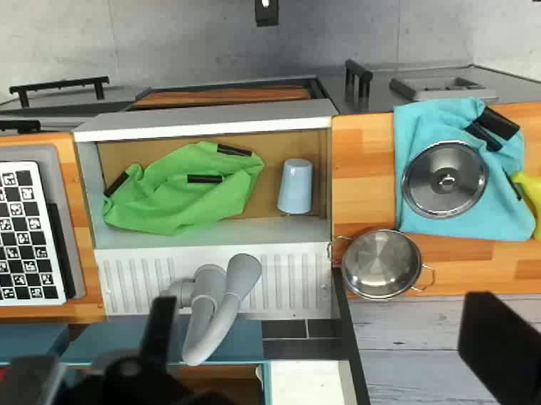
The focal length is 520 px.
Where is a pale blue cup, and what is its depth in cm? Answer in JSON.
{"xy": [295, 186], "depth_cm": 72.1}
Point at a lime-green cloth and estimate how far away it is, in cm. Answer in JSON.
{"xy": [184, 188], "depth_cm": 74.4}
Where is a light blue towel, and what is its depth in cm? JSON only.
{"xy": [497, 206], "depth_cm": 63.5}
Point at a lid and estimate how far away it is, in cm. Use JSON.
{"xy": [446, 179], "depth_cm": 62.8}
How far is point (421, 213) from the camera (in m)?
0.65
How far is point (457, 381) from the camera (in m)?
0.55
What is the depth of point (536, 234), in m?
0.65
